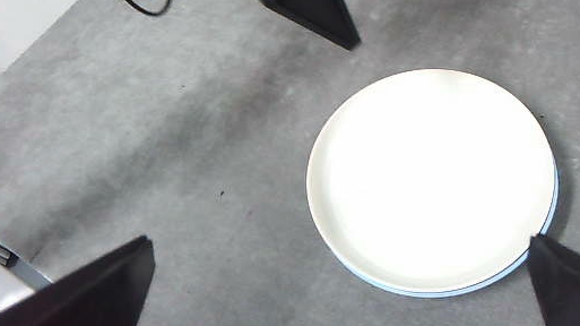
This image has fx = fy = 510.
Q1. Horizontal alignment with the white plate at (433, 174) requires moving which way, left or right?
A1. right

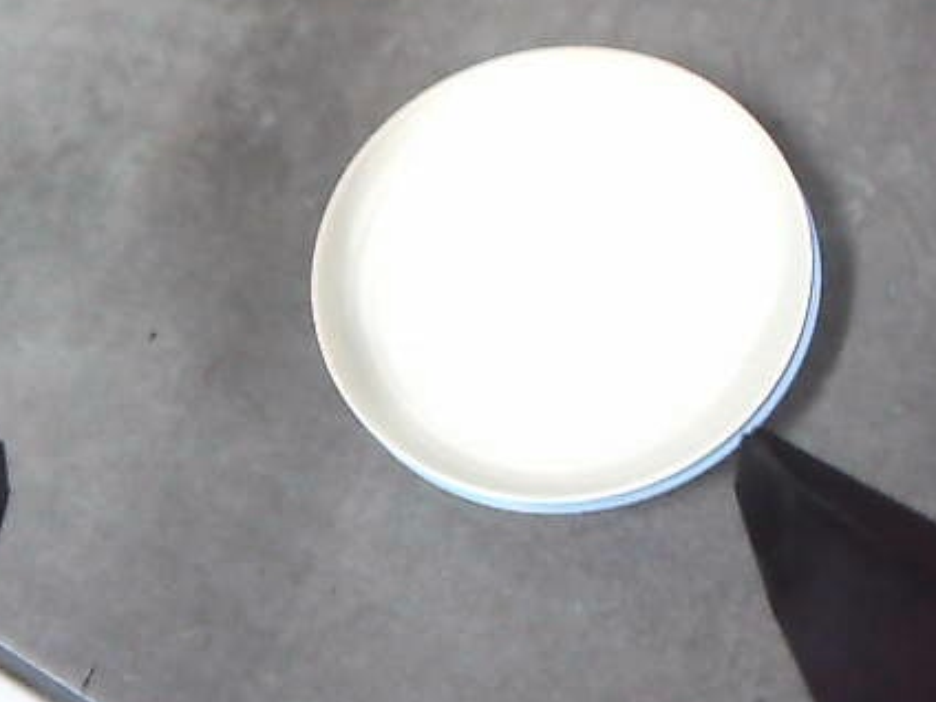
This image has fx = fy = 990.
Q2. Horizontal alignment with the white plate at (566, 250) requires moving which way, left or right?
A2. right

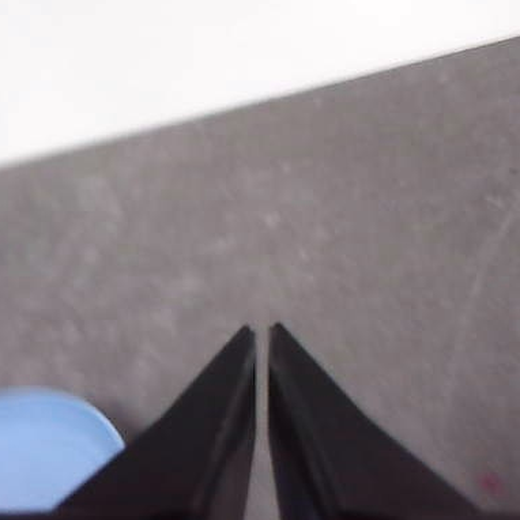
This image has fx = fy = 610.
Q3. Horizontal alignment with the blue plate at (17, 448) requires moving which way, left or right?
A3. left

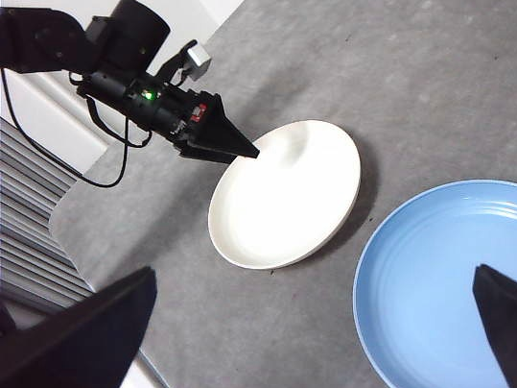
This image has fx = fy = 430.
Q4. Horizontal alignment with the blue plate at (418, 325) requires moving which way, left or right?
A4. right

